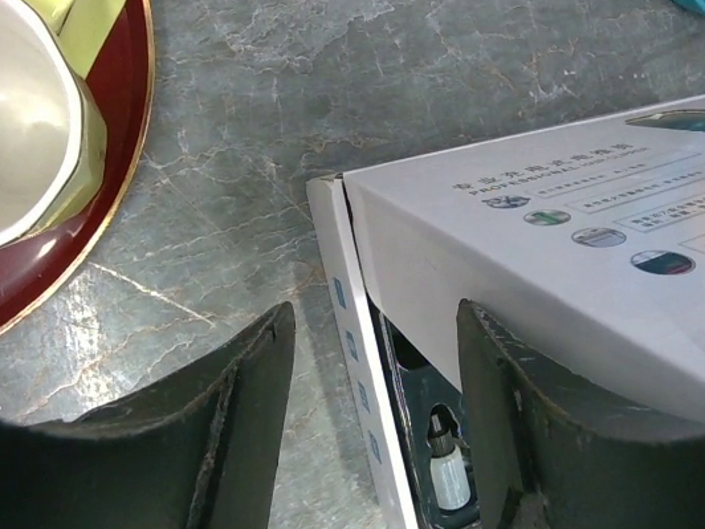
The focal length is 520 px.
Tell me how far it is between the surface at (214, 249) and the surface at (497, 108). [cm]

19.2cm

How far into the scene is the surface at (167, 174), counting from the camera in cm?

26.8cm

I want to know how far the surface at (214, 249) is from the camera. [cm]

27.9cm

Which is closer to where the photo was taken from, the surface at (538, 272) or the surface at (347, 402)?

the surface at (538, 272)

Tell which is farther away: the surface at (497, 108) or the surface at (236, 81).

the surface at (497, 108)

